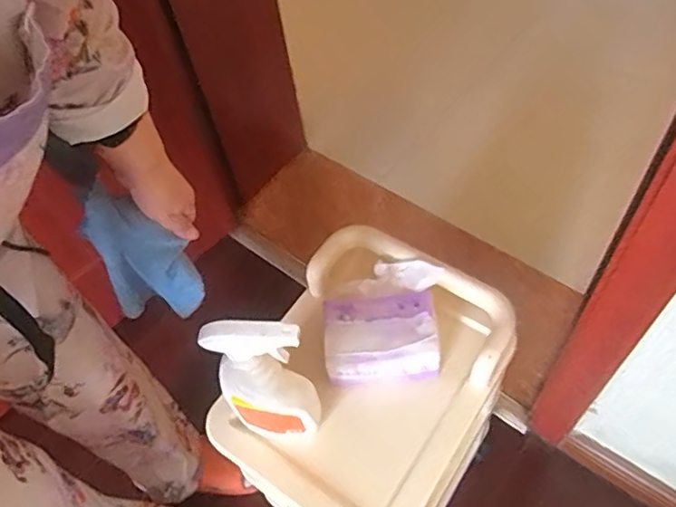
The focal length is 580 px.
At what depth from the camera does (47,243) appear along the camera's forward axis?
2.029 ft

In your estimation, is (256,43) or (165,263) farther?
(256,43)

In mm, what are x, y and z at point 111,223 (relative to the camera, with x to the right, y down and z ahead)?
(-230, -31, 587)

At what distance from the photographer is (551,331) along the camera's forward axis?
45.31 inches

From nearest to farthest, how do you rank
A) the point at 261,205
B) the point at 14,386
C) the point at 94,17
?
1. the point at 94,17
2. the point at 14,386
3. the point at 261,205

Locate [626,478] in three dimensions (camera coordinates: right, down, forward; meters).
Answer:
(0.477, 0.372, 0.959)

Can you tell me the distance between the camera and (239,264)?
1.327 m

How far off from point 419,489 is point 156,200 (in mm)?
421

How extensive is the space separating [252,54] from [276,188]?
0.344 meters

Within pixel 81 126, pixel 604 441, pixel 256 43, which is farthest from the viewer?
pixel 256 43

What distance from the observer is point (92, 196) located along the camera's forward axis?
586 mm

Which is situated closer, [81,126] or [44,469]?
[81,126]

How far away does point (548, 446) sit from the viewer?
1028 millimetres

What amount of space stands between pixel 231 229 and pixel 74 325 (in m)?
0.720

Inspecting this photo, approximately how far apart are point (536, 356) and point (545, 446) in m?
0.176

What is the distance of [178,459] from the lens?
3.015ft

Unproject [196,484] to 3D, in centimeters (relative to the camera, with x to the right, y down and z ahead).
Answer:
(-23.9, 39.0, 97.8)

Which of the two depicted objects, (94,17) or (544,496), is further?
(544,496)

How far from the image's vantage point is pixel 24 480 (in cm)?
61.4

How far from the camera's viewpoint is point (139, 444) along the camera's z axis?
841 mm

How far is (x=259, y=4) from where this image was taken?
1.111 m

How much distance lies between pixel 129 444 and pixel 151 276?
0.317 m

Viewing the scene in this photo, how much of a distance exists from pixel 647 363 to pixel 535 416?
35.1 centimetres
